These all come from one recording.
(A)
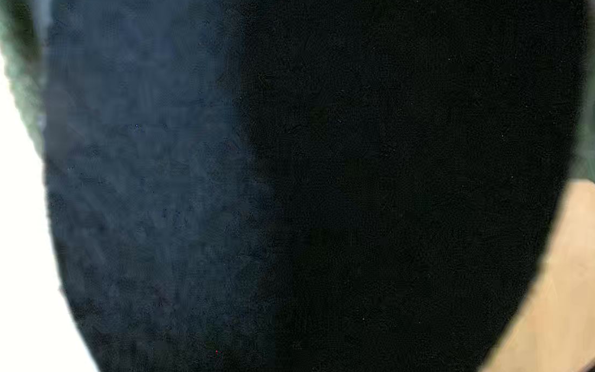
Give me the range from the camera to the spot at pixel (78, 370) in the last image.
154 mm.

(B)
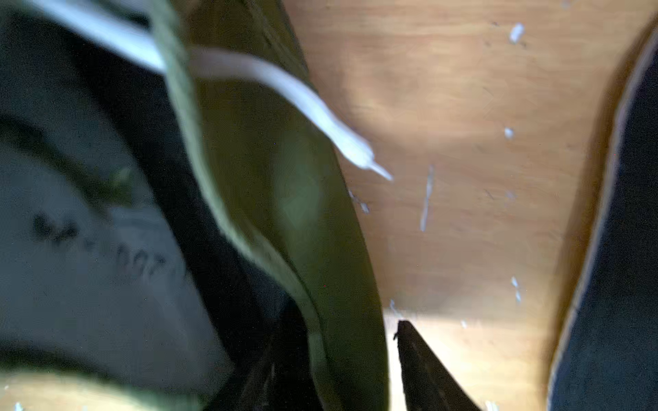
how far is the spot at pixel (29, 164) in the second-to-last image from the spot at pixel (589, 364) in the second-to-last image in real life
640 mm.

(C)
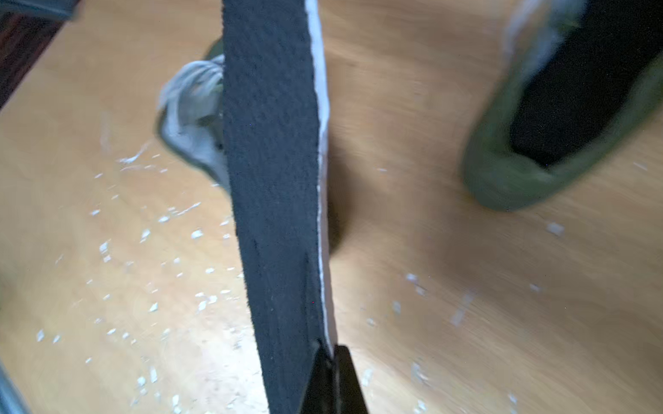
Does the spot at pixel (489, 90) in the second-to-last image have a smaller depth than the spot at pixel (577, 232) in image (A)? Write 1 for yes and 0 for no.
1

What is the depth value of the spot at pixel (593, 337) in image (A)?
472 mm.

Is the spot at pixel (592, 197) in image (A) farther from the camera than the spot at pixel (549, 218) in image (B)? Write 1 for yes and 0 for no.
1

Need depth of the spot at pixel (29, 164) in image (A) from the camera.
122 mm.

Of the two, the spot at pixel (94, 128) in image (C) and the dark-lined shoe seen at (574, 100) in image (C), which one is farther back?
The spot at pixel (94, 128) in image (C).

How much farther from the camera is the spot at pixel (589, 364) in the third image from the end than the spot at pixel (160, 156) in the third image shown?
175 mm.

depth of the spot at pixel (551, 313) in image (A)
393 mm.

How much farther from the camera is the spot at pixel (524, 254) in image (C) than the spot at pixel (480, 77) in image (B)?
107 mm.

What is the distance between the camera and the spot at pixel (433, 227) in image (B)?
120 mm.

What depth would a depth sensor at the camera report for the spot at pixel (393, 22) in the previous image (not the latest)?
117 mm.

